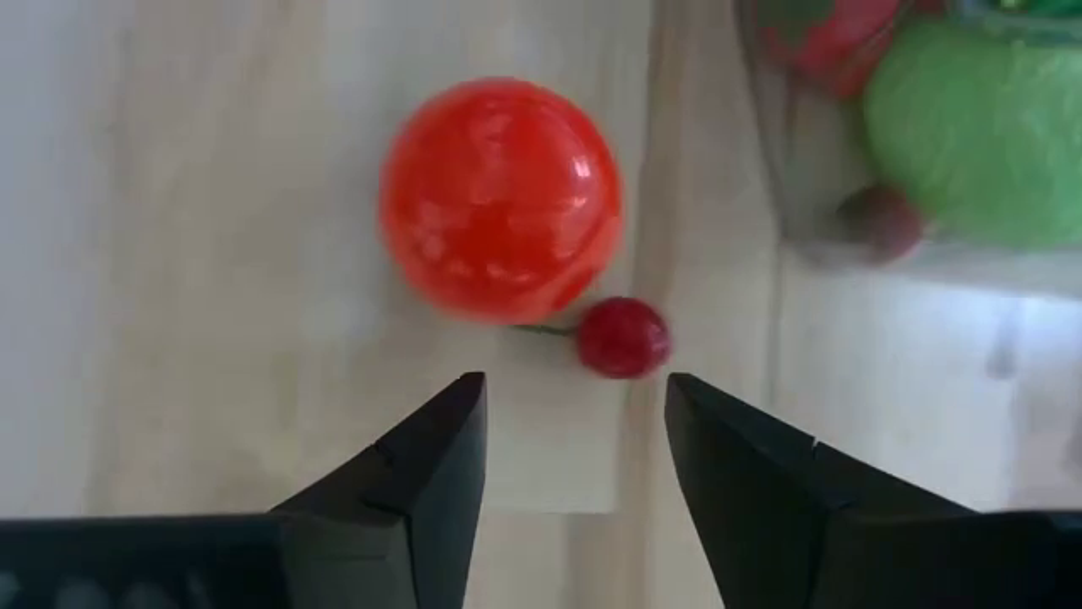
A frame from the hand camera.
From this photo, how wide is the red ball-shaped fruit at (x=499, y=200) in centimeters? A rough figure will do. -> About 5 centimeters.
Guess how far the red ball-shaped fruit at (x=499, y=200) is from the lens. (in centimeters) A rough figure will do. -> About 11 centimeters.
The tiny dark-red berry at (x=622, y=335) is how far from the camera in centimeters? A rough figure will do. -> About 14 centimeters.
